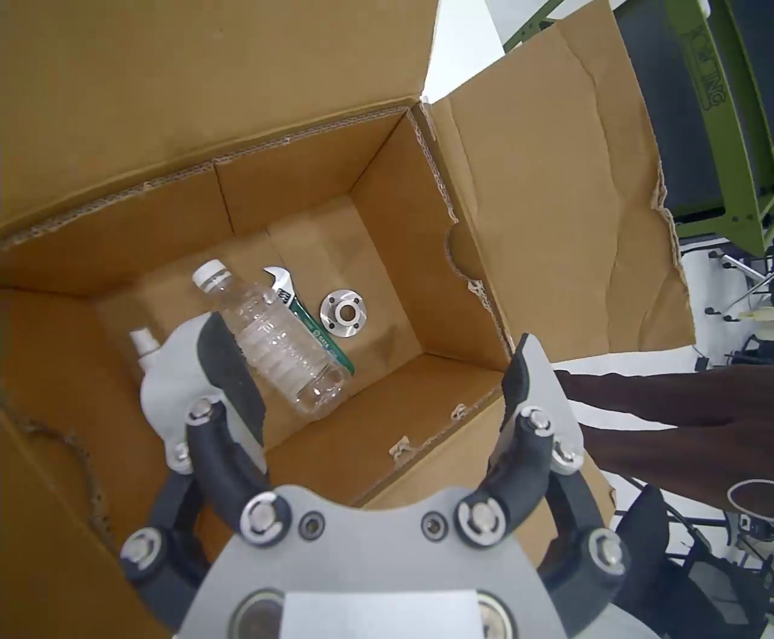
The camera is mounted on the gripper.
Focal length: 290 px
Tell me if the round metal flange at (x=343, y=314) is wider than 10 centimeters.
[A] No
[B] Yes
[A] No
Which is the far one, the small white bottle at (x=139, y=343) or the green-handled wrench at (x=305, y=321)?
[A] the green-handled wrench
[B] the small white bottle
[A] the green-handled wrench
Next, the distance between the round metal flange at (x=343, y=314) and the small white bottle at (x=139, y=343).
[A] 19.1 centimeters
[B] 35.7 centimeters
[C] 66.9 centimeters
[A] 19.1 centimeters
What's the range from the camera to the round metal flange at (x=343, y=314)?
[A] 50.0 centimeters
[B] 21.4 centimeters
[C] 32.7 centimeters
[C] 32.7 centimeters
